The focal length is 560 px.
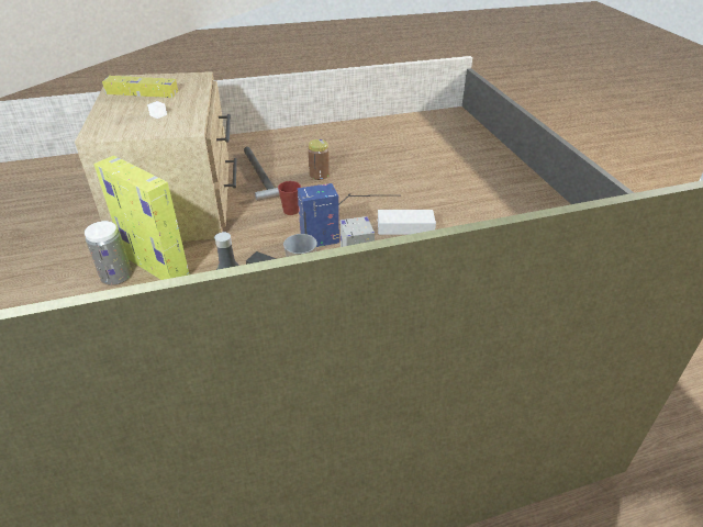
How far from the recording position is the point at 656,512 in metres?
1.659

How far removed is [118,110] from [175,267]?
471mm

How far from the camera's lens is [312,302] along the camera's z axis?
0.890m

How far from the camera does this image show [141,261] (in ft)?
4.847

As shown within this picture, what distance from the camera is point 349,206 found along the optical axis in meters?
1.729

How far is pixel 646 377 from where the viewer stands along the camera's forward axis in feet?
4.612

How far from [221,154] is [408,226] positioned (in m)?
0.601

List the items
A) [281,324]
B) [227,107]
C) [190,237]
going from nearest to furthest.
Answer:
[281,324] → [190,237] → [227,107]

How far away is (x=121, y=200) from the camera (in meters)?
1.362

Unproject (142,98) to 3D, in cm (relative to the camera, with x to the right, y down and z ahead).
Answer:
(-58.7, -46.3, 158.1)

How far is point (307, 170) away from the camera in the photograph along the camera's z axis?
190.2cm

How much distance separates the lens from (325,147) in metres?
1.791

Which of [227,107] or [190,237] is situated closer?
[190,237]

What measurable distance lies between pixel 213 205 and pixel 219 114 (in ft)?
1.148

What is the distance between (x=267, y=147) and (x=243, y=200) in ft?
1.162

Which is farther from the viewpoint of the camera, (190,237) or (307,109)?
(307,109)

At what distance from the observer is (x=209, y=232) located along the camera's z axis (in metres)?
1.581

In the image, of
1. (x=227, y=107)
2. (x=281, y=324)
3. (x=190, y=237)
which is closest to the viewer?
(x=281, y=324)

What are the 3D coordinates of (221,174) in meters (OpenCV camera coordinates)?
(-0.376, -0.258, 1.620)

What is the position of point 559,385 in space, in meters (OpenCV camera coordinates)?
(0.490, 0.289, 1.296)

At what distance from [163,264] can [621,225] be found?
1.043m

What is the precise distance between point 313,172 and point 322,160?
5.5cm
